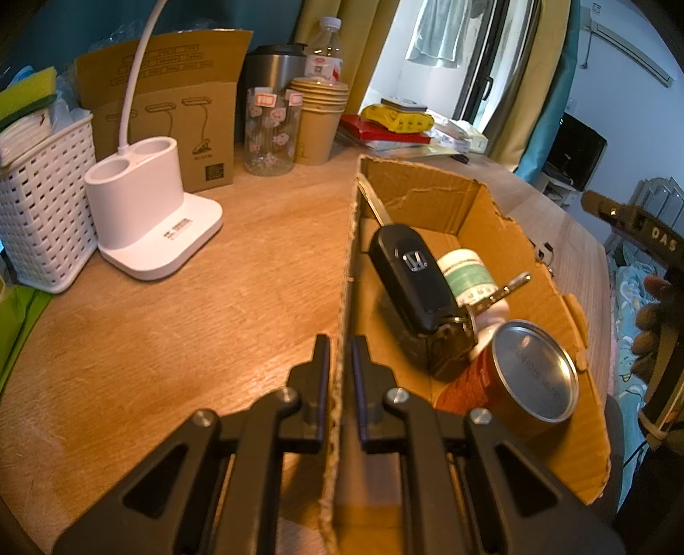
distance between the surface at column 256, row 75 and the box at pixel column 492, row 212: 0.325 m
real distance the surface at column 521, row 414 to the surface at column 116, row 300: 0.237 m
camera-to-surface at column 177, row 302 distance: 0.153 m
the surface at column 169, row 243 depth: 0.170 m
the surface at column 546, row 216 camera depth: 0.415 m
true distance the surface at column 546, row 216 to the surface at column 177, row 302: 0.601 m
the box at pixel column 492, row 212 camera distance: 0.201 m
